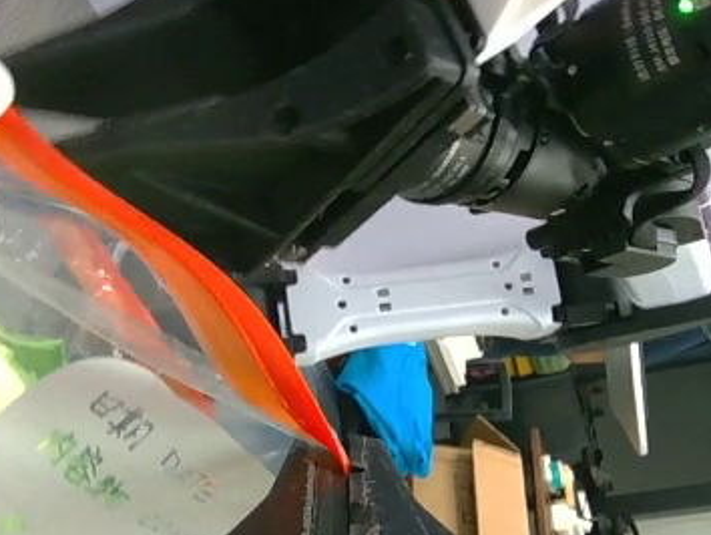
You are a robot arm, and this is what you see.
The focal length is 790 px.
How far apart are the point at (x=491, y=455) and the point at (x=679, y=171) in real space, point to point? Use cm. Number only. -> 126.1
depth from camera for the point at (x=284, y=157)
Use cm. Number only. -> 22.3
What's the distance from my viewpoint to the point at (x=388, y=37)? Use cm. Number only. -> 19.7
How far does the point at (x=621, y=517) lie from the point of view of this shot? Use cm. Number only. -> 345.8
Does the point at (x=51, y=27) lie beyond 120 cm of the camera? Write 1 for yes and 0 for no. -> 0
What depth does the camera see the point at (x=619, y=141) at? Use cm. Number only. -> 26.0
